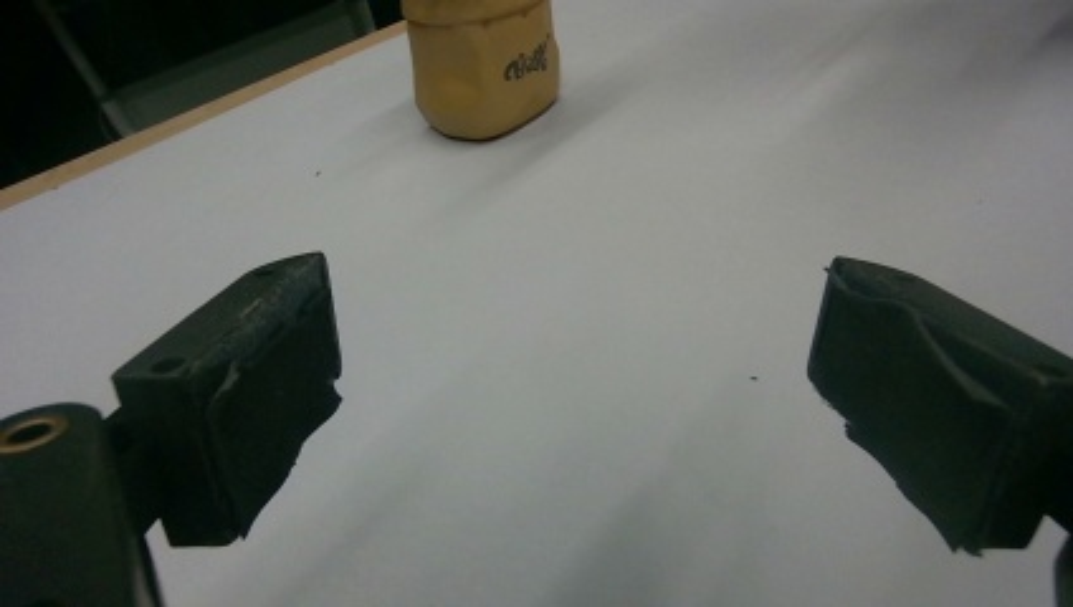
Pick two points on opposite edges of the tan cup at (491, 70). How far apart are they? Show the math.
Real span: about 7.8 cm
Endpoints: (413, 70), (558, 70)
Span in the image = 558 - 413 = 145 px
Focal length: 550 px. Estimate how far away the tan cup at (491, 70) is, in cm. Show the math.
Depth = focal length * real span / span in the image = 550 * 7.8 / 145 = 29.6 cm
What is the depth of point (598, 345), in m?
0.183
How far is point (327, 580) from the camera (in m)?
0.138
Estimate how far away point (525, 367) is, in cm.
18.0
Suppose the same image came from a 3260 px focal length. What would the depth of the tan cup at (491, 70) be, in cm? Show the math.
Depth = focal length * real span / span in the image = 3260 * 7.8 / 145 = 175.4 cm
